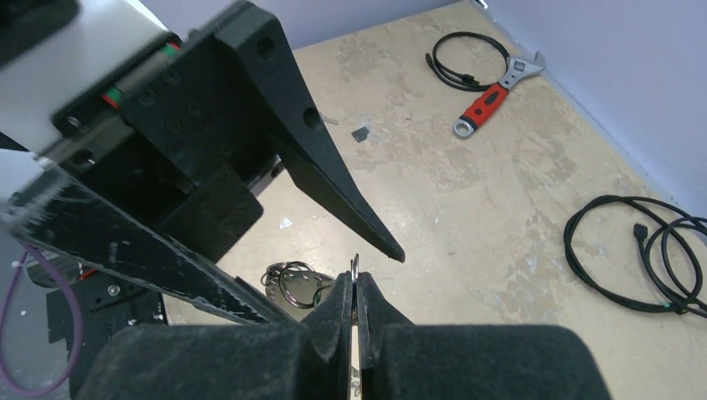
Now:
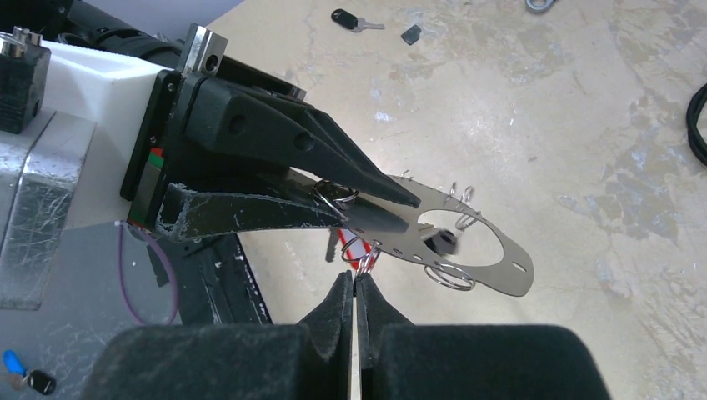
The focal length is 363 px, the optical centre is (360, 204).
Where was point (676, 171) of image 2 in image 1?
[557, 277]
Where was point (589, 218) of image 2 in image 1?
[493, 310]
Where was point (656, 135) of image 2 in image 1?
[543, 247]
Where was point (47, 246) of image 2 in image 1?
moved
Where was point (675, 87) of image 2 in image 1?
[556, 212]
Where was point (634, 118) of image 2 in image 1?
[528, 231]
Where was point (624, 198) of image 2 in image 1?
[520, 296]
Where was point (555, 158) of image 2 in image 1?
[469, 255]
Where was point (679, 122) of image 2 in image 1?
[559, 239]
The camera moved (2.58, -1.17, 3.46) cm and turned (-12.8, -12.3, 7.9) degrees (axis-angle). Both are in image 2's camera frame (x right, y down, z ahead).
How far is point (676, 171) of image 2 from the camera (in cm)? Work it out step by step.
Match in image 1: (557, 277)
Lens distortion: small
With the camera's turn undone = (557, 277) rotated by (12.8, 12.3, -7.9) degrees = (674, 162)
Disparity in y = 162 - 171 = -9 px, too small to triangulate
Depth by eye ≈ 38.2 cm
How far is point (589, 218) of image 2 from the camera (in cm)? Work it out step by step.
Match in image 1: (493, 310)
Lens distortion: small
With the camera's turn undone = (493, 310) rotated by (12.8, 12.3, -7.9) degrees = (593, 207)
Disparity in y = 207 - 218 = -11 px
Pixels from centre = 207 - 204 = 3 px
Depth = (focal length · move down - pixels from centre · move ahead) / disparity = (363 · (-1.17) - 3 · 3.46) / (-11) = (-424.71 - 10.38) / (-11) = -435.09 / (-11) = 39.6 cm
